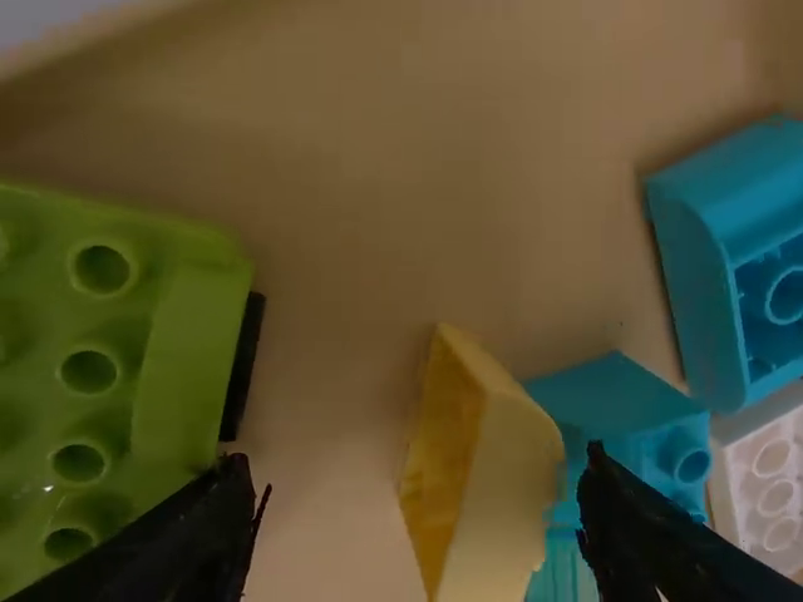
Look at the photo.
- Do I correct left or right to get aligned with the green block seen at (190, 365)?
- left
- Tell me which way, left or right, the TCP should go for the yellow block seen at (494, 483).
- right
